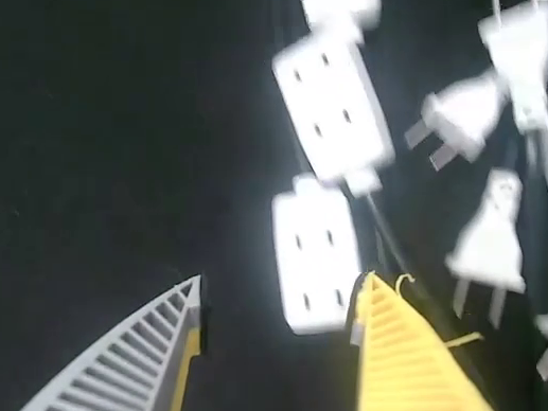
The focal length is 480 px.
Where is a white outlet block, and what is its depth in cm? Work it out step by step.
Position in the image: (315, 239)
Endpoints: (308, 176), (326, 331)
Size in the image = sqrt((326 - 308)^2 + (331 - 176)^2) = 156 px
Actual size: about 5.9 cm
Distance from the camera = focal length * actual size / size in the image = 480 * 5.9 / 156 = 18.2 cm
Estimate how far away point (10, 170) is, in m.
0.24
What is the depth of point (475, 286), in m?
0.17
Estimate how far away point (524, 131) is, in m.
0.17
